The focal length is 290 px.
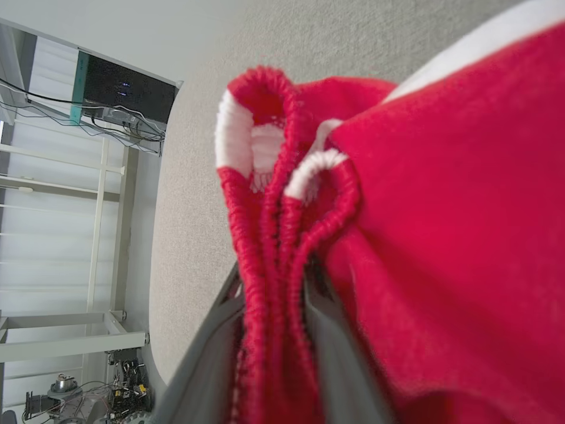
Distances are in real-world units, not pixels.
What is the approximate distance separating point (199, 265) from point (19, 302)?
2454mm

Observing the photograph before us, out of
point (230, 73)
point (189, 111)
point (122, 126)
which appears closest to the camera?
point (230, 73)

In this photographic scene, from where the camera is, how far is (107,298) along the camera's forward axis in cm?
213.6

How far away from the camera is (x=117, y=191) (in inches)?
87.45

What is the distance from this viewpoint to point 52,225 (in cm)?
204.4

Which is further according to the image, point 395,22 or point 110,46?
point 110,46

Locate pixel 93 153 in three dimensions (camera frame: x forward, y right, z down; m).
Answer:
(2.200, -1.443, -0.443)

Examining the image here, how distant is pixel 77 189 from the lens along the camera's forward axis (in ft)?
7.024

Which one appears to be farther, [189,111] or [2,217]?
[2,217]

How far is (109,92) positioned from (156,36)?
2.607 ft

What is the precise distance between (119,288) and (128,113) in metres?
1.391

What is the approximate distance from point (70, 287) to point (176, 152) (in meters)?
2.260

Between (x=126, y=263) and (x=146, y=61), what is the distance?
1.772 m

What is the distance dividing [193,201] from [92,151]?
2367 millimetres

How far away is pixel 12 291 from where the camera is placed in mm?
1873

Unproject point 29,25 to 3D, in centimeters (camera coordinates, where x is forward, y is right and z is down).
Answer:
(70.0, -62.3, -46.2)

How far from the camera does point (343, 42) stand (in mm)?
157

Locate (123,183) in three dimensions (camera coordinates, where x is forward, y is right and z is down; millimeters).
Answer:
(2158, -1190, -214)

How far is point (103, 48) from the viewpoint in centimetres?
79.6

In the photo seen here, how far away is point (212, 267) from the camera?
245 millimetres

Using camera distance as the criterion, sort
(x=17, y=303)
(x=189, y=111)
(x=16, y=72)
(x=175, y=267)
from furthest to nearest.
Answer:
(x=17, y=303) > (x=16, y=72) > (x=189, y=111) > (x=175, y=267)

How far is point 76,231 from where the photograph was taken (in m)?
2.110
